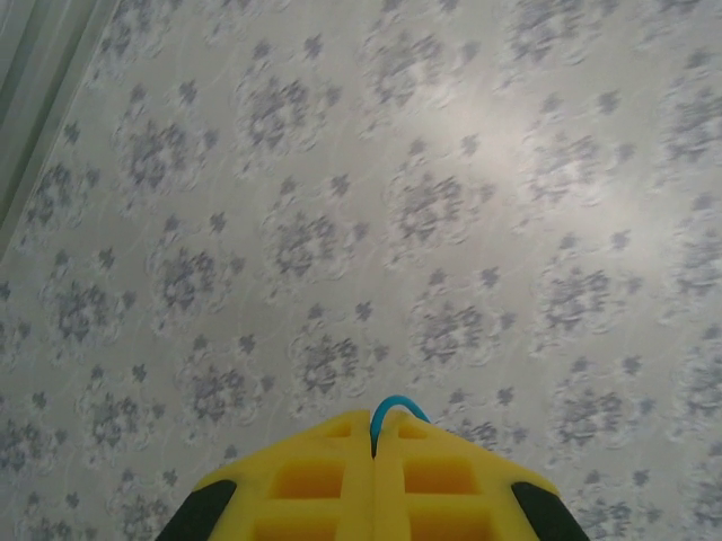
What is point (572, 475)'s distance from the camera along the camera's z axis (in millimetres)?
316

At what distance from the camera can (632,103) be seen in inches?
10.63

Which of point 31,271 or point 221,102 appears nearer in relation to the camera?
point 221,102

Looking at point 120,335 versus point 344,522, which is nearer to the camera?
point 344,522

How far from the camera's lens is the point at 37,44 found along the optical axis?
0.874 ft

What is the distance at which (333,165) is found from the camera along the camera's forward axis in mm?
288

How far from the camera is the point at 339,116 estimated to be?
0.927ft

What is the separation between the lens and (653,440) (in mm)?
308

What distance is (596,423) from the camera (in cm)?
30.8

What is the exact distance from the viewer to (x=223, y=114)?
0.287 meters

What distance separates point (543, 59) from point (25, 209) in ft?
1.184

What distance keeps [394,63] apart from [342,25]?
4.0 cm

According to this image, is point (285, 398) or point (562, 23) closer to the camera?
point (562, 23)

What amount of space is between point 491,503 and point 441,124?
255mm

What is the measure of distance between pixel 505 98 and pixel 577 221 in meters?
0.091

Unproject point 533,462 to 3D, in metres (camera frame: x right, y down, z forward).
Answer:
(0.120, 0.138, 0.316)

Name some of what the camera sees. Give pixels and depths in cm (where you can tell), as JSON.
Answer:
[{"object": "patterned wall", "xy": [339, 169], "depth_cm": 28.9}, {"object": "blue cable", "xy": [392, 400]}]

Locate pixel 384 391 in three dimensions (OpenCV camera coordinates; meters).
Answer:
(0.012, 0.086, 0.314)
